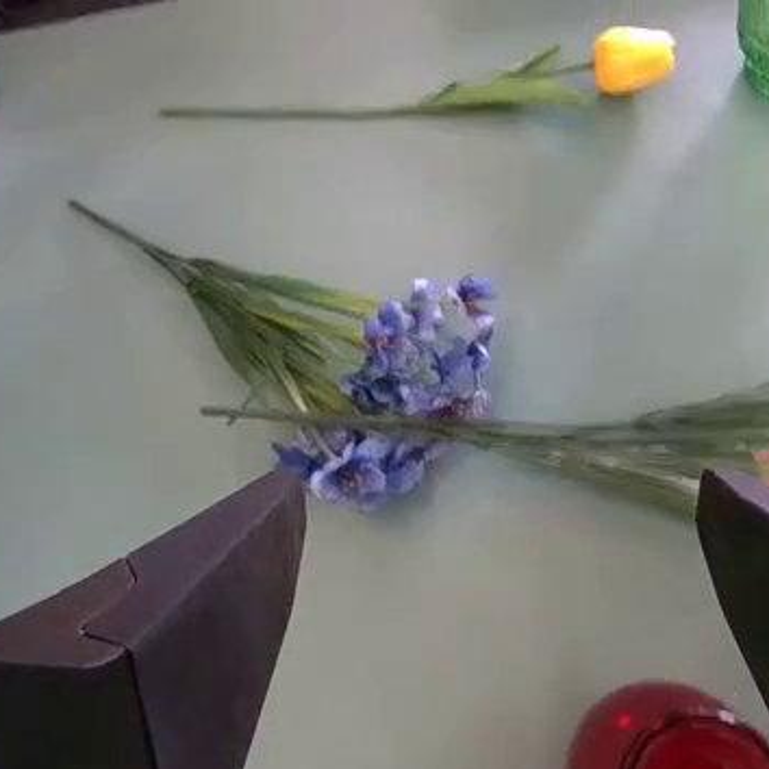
1. If you spun the picture half a turn, which of the red vase near (661, 735) or the yellow tulip bud near (633, 57) would sit lower in the frame?
The yellow tulip bud.
2. Does the red vase near (661, 735) lie within pixel columns width / 2 to width?
Yes.
3. Suppose a half-photo thumbnail must include the red vase near (661, 735). Which half, right or left, should it show?
Right.
